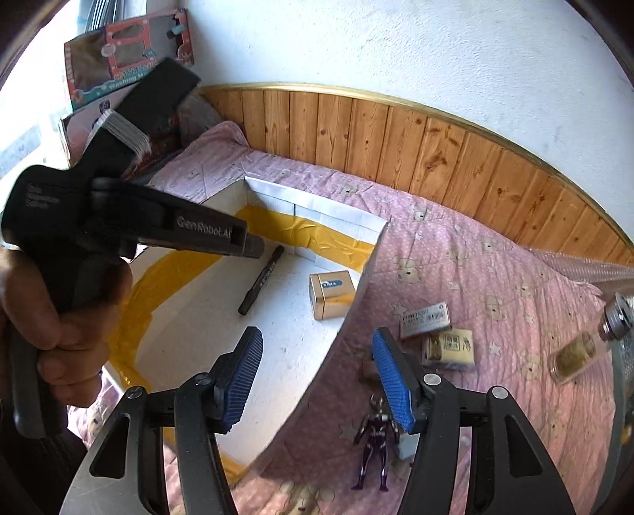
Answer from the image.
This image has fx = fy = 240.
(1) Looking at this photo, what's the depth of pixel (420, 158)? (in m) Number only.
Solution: 0.497
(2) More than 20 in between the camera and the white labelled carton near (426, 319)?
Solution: no
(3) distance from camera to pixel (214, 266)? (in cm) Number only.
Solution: 37.1
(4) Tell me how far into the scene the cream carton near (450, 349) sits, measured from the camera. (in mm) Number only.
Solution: 267
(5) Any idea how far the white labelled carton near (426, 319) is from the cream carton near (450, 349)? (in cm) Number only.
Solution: 5.2
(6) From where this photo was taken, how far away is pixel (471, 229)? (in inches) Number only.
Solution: 19.1
